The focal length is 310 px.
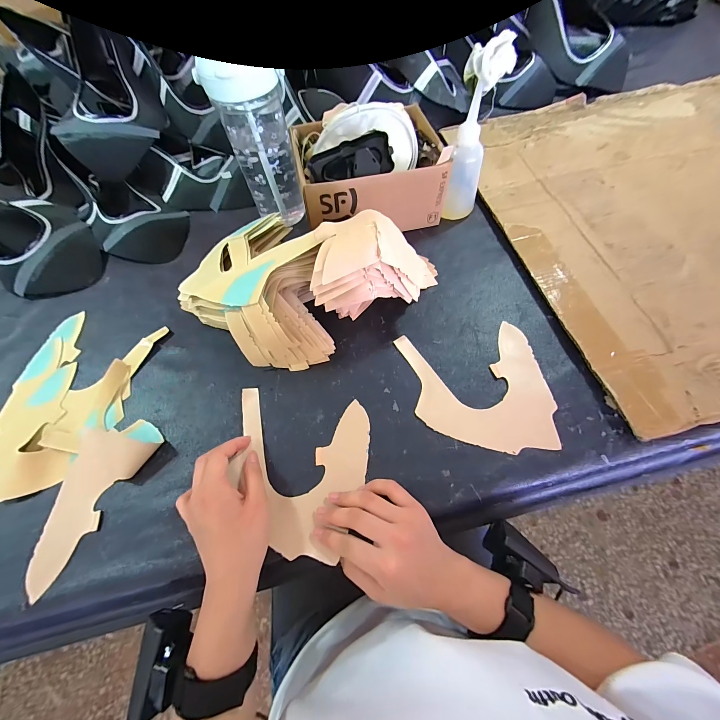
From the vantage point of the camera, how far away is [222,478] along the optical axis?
27.9 cm

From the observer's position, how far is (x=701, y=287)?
39.4 cm

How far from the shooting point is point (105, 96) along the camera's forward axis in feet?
1.890

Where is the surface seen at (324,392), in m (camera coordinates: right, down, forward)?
(-0.043, 0.040, 0.371)

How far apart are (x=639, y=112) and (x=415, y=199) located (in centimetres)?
53.0

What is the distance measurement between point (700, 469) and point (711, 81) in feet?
3.596

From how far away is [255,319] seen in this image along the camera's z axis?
1.101 feet

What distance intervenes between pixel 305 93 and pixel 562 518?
51.04 inches

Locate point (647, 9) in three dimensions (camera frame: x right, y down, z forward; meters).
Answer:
(0.710, -0.864, 0.755)

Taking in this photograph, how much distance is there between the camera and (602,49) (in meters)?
0.618

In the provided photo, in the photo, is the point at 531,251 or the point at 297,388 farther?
the point at 531,251

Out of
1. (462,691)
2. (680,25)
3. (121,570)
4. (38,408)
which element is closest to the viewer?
(462,691)

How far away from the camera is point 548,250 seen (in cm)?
44.0

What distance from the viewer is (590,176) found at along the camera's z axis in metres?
0.504

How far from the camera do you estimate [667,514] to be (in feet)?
3.177

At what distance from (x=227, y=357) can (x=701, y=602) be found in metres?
1.413

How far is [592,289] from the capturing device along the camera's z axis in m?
0.404

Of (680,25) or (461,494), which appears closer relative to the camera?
(461,494)

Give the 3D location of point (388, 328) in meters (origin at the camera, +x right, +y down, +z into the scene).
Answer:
(0.038, -0.042, 0.409)

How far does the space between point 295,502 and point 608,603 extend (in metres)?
1.101

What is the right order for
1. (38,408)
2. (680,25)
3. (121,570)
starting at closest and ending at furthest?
1. (121,570)
2. (38,408)
3. (680,25)

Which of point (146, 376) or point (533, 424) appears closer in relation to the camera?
point (533, 424)

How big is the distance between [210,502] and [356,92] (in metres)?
0.694
